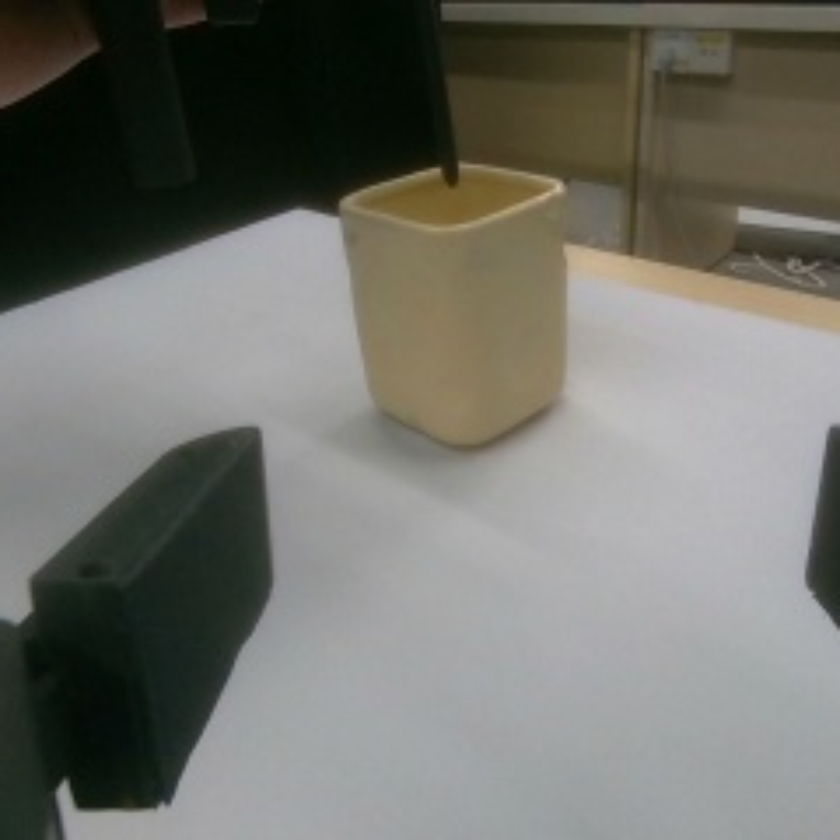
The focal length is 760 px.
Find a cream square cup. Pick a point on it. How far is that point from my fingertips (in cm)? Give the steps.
Where the fingertips would meet: at (531, 464), depth ≈ 11.2 cm
Cream square cup: at (453, 250), depth ≈ 30.1 cm
Ahead = object depth − fingertip depth = 30.1 − 11.2 = 18.9 cm
Right of the fingertips ≈ -1.6 cm
Down from the fingertips ≈ -7.4 cm
Distance = √(ahead² + right² + down²) = √(18.9² + (-1.6)² + (-7.4)²) = 20.4 cm
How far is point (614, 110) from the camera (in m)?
1.723
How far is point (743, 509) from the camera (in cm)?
31.3
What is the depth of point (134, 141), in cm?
27.9
